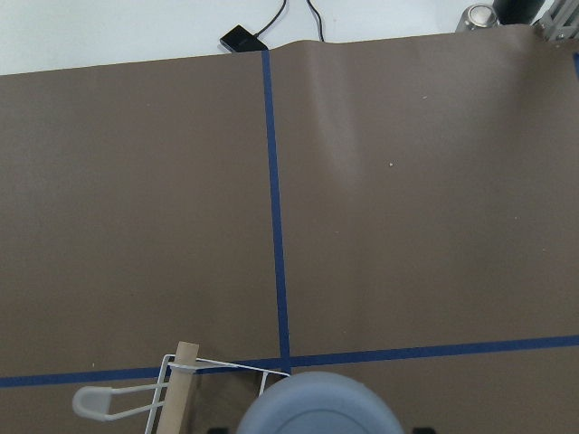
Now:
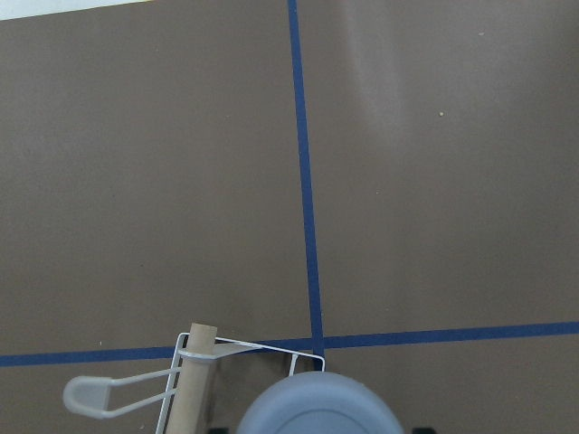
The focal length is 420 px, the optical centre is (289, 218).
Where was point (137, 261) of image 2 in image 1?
[128, 291]
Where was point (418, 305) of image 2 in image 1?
[371, 328]
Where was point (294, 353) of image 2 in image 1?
[265, 371]
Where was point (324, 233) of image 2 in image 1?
[292, 266]
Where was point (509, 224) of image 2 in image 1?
[447, 259]
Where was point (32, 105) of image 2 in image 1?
[34, 151]
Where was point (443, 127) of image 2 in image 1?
[393, 176]
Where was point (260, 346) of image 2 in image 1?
[235, 365]
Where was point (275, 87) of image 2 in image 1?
[251, 139]
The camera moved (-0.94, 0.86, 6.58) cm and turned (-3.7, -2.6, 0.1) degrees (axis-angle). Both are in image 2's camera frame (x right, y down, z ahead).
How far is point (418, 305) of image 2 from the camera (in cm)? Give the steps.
In image 1: (371, 328)
Lens distortion: small
Without the rotation = (371, 328) rotated by (3.7, 2.6, -0.1) degrees = (390, 300)
Disparity in x = 390 - 418 = -28 px
Pixels from centre = 390 - 289 = 101 px
Depth = (focal length × move right - pixels from centre × move ahead) / disparity = (420 × (-0.94) - 101 × 6.58) / (-28) = (-394.8 - 664.58) / (-28) = -1059.38 / (-28) = 37.8 cm
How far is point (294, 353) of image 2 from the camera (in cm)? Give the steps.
In image 1: (265, 371)
Lens distortion: small
Without the rotation = (265, 371) rotated by (3.7, 2.6, -0.1) degrees = (285, 341)
Disparity in y = 341 - 353 = -12 px
Pixels from centre = 341 - 218 = 123 px
Depth = (focal length × move down - pixels from centre × move ahead) / disparity = (420 × 0.86 - 123 × 6.58) / (-12) = (361.2 - 809.34) / (-12) = -448.14 / (-12) = 37.3 cm
